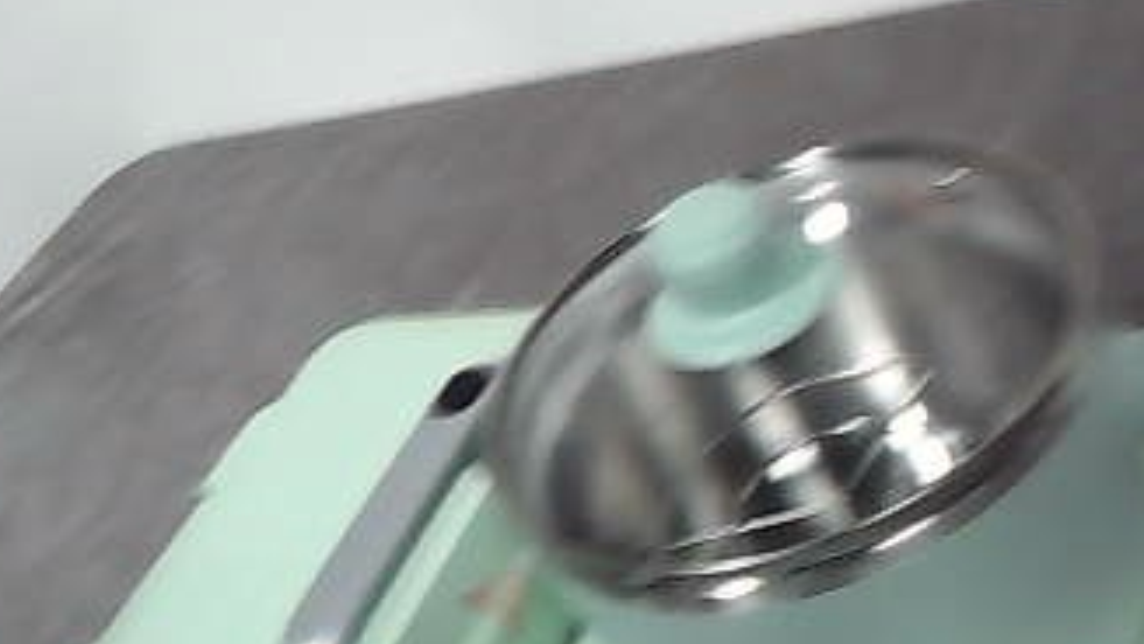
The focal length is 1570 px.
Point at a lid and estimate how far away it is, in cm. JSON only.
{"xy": [813, 362], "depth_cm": 38.8}
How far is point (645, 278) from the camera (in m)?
0.434
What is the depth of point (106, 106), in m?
1.136
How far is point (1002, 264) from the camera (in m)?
0.388
